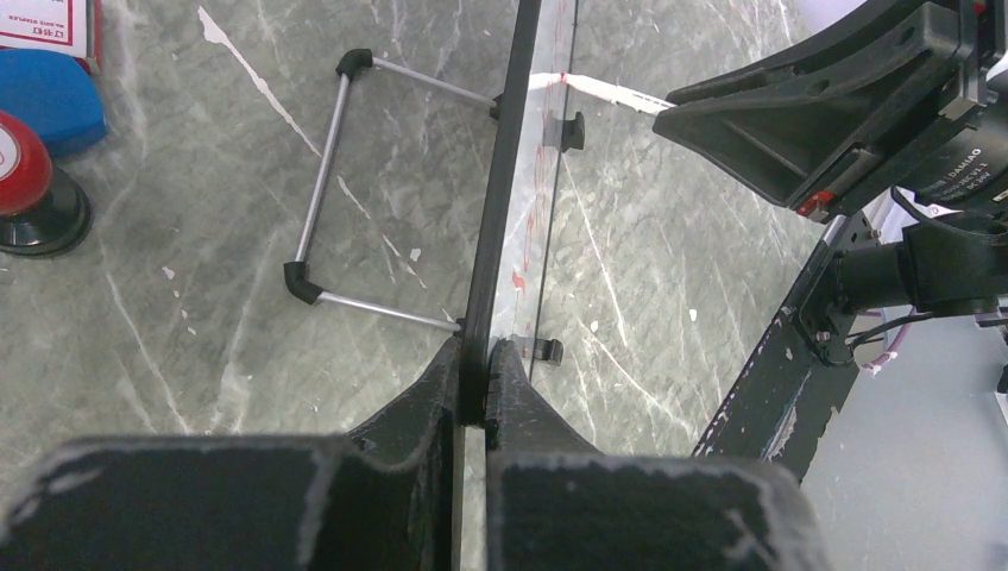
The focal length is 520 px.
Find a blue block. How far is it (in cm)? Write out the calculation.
Location: (46, 88)
Endpoints: (53, 52), (53, 156)
Apparent size = 156 - 52 = 104 px
Physical size ~ 4.5 cm
Depth = focal length * physical size / apparent size = 520 * 4.5 / 104 = 22.5 cm
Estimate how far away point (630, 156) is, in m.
0.420
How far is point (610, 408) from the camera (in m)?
0.368
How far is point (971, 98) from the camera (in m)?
0.178
